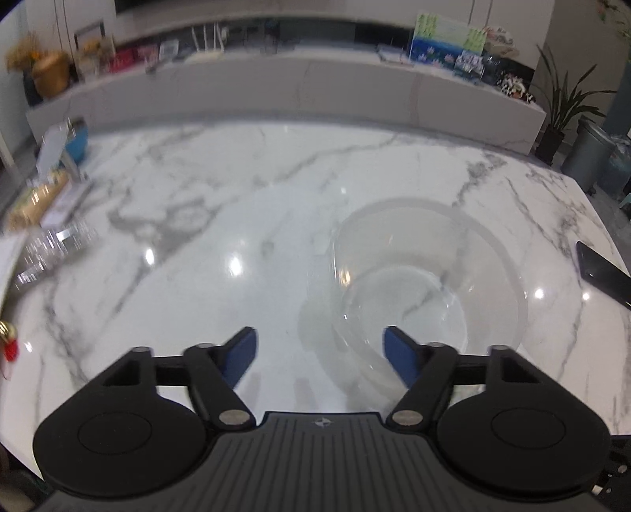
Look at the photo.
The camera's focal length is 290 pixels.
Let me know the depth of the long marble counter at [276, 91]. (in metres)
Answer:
1.223 metres.
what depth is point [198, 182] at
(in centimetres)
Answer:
36.4 centimetres.
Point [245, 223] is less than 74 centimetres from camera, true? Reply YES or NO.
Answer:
YES.
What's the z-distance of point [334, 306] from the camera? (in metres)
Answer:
0.263 metres.
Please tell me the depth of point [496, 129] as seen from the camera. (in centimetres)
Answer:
123.3 centimetres.
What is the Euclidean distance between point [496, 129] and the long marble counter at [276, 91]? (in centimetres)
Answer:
113.9 centimetres.
